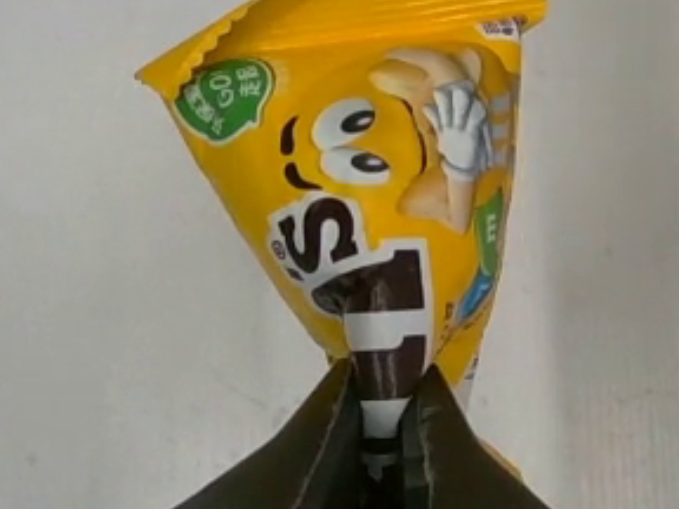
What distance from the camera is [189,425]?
0.32 m

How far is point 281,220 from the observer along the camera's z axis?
130 mm

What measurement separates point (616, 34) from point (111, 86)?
0.18 meters

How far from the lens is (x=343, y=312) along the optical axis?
0.13 meters

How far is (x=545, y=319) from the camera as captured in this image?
0.985 feet

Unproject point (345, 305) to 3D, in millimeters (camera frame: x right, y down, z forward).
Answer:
(1, 7, 126)

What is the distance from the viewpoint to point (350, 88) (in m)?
0.13

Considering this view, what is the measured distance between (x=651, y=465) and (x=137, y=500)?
169 mm

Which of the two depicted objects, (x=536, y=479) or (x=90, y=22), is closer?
(x=536, y=479)

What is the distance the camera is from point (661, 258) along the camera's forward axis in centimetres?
29.8

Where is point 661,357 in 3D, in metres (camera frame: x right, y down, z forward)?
(0.104, 0.033, 0.291)

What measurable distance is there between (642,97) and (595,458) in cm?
12.4

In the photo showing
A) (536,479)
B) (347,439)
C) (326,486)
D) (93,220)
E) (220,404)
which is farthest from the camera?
(93,220)

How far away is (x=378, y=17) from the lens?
0.14m

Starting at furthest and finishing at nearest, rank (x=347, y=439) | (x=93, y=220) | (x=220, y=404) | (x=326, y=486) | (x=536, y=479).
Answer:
(x=93, y=220) > (x=220, y=404) > (x=536, y=479) > (x=347, y=439) > (x=326, y=486)

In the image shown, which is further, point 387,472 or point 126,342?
point 126,342

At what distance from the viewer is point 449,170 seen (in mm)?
129

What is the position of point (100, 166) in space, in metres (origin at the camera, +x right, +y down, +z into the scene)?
(-0.085, -0.032, 0.342)

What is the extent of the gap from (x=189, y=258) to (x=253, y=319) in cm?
3.2

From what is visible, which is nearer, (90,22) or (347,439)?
(347,439)

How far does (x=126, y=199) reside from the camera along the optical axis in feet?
1.11

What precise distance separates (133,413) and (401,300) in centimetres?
21.5

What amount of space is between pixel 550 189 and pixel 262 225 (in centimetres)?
19.7
